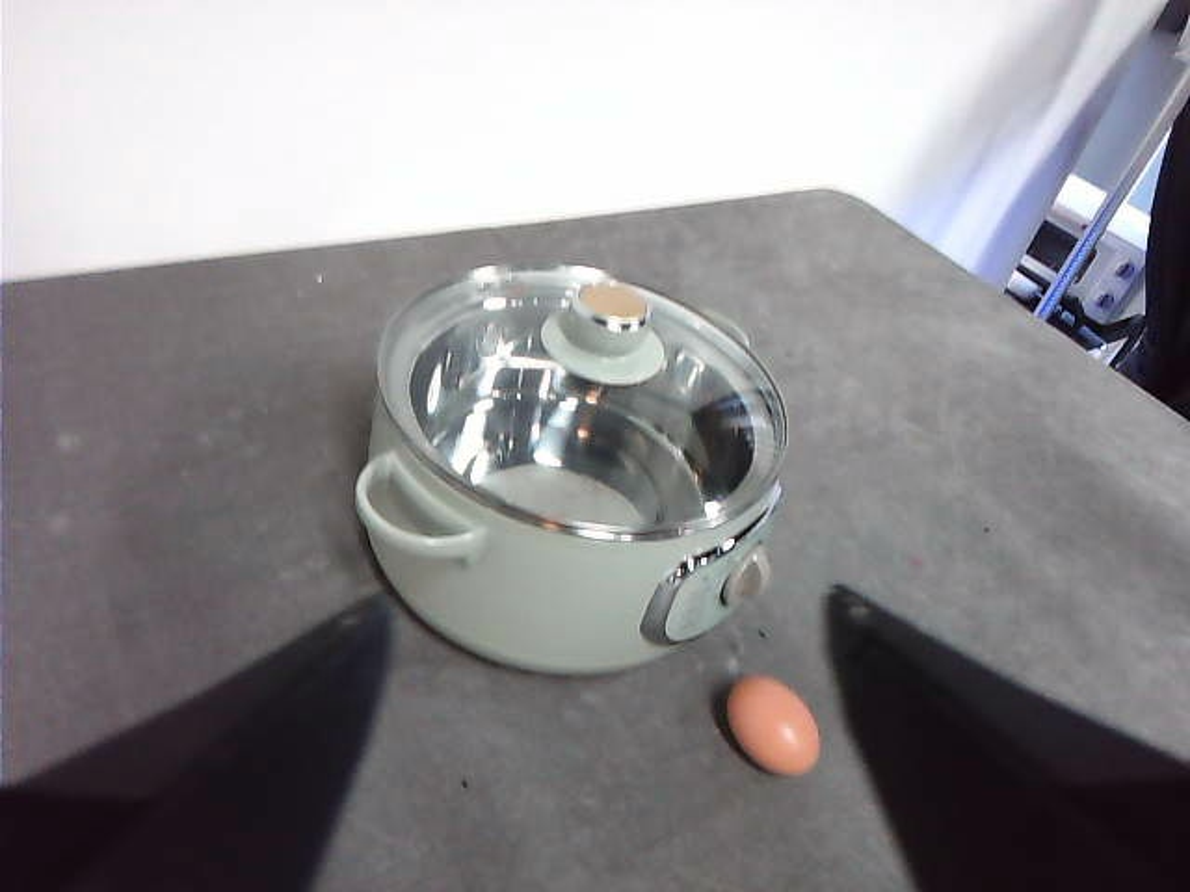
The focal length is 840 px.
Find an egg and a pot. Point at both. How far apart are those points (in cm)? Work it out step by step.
Egg: at (774, 729), depth: about 46.1 cm
Pot: at (568, 491), depth: about 59.7 cm
Gap across the image: about 17.1 cm
Depth gap = 59.7 - 46.1 = 13.6 cm
Total distance = sqrt(gap across the image^2 + depth gap^2) = sqrt(17.1^2 + 13.6^2) = 21.8 cm
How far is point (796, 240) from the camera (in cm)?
100.2
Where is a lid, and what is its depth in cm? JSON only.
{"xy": [642, 437], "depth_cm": 58.6}
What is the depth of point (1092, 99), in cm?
141.1
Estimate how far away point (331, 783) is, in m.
0.110
